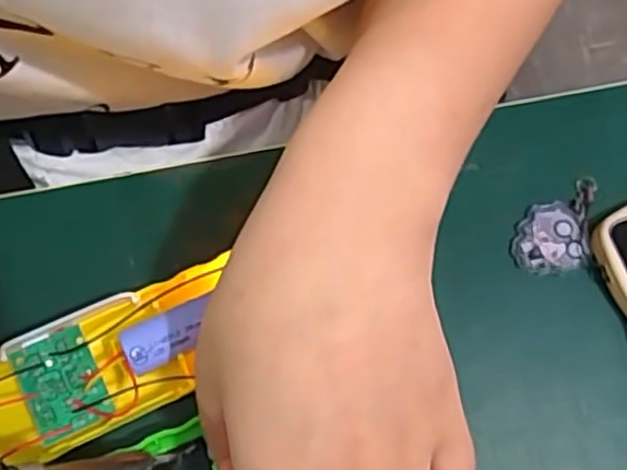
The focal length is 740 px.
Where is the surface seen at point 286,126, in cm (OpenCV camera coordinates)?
(-1.3, -5.5, 37.6)

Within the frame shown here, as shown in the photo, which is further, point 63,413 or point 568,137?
point 568,137

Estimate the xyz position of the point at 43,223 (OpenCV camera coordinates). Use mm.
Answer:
(-112, -5, 310)

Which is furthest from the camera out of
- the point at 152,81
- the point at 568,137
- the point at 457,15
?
the point at 568,137

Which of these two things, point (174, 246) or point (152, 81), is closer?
point (152, 81)

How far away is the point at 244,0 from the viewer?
19.5cm

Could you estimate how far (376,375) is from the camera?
204 mm

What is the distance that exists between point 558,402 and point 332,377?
0.133 metres

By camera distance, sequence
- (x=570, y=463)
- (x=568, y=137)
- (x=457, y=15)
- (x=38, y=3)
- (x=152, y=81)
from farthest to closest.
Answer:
1. (x=568, y=137)
2. (x=570, y=463)
3. (x=152, y=81)
4. (x=457, y=15)
5. (x=38, y=3)

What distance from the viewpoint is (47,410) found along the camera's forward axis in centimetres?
25.9

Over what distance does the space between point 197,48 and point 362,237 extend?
2.81 inches

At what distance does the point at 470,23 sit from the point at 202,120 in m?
0.153

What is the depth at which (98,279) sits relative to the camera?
303mm

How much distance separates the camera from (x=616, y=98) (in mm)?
336

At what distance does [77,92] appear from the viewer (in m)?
0.257

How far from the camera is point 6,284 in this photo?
302 millimetres

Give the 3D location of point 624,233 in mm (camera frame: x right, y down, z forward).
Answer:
(128, -1, 302)

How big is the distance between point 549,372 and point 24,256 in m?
0.219

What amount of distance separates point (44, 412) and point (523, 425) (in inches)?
7.06

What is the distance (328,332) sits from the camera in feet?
0.652

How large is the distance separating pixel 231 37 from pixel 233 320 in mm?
79

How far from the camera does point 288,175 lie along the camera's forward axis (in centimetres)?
20.9

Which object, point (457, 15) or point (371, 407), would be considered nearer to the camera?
point (371, 407)
